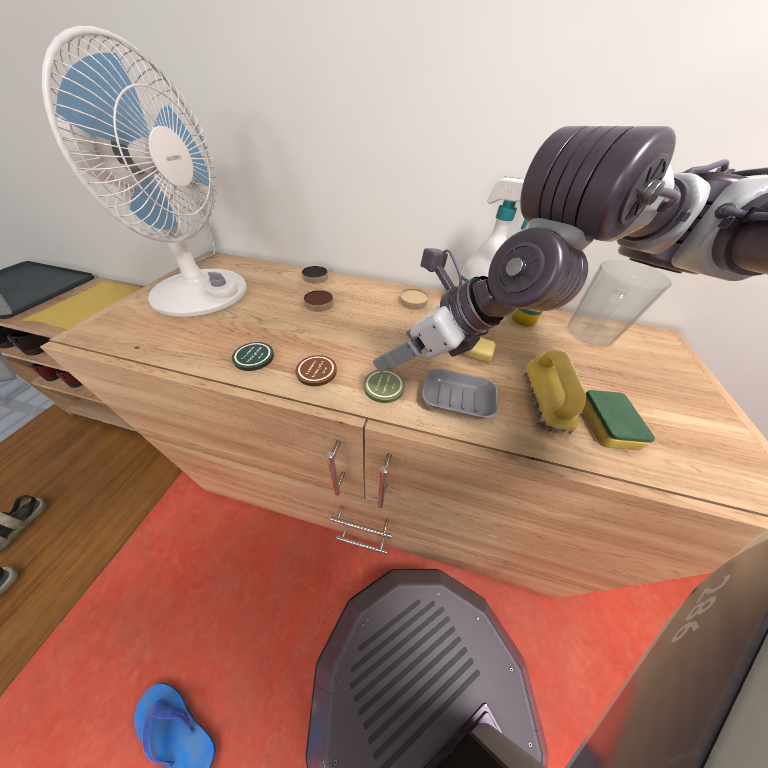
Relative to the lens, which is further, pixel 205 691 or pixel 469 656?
pixel 205 691

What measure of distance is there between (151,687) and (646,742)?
48.56 inches

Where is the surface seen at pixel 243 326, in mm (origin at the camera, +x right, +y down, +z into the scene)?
(-305, -125, 585)

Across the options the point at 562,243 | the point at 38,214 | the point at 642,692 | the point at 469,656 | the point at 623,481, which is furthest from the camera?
the point at 38,214

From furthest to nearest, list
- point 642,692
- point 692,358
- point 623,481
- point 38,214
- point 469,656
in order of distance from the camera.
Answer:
point 38,214 > point 469,656 > point 692,358 > point 623,481 > point 642,692

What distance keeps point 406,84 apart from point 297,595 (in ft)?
4.46

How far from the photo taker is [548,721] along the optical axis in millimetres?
750

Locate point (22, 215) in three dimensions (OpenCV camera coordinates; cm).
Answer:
(-123.7, -57.7, 92.2)

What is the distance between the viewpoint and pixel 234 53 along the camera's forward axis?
1.672 ft

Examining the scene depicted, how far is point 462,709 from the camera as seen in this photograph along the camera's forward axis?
59.3 centimetres

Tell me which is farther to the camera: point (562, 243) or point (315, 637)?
point (315, 637)

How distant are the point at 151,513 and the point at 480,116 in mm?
1574

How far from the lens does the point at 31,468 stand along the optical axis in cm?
114.8

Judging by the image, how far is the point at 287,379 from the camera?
0.49 metres

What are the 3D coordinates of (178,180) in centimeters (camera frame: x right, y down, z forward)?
(-36.2, -35.8, 47.5)

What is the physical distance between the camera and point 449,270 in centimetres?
69.4

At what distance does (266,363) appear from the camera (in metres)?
0.51

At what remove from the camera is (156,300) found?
1.980 feet

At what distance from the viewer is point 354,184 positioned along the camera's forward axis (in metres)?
0.61

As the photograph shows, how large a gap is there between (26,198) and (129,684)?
1511mm

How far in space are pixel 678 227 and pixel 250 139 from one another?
0.78m

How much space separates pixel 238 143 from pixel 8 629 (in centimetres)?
154.0

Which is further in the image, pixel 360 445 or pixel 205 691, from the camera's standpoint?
pixel 205 691
